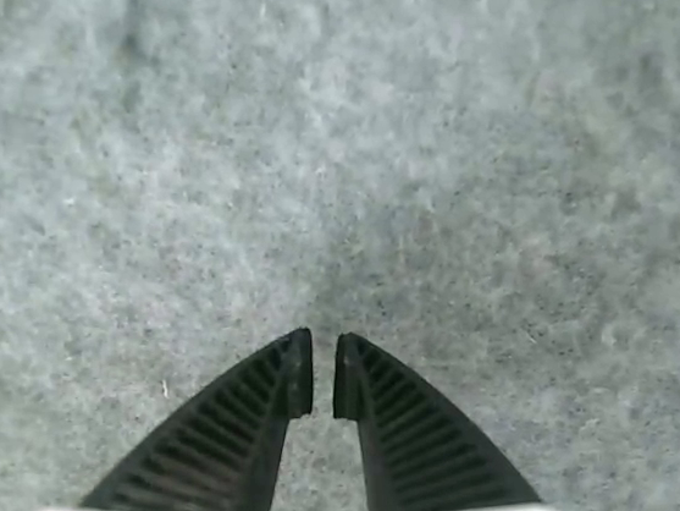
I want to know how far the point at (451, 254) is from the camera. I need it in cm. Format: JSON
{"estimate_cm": 12.9}
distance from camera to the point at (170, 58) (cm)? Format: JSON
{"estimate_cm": 11.7}
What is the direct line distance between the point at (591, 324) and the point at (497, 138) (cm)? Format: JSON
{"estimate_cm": 5.2}
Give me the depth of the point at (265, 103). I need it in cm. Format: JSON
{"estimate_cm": 12.0}
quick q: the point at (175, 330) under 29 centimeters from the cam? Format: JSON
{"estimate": true}
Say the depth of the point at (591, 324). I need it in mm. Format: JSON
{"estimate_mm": 134}
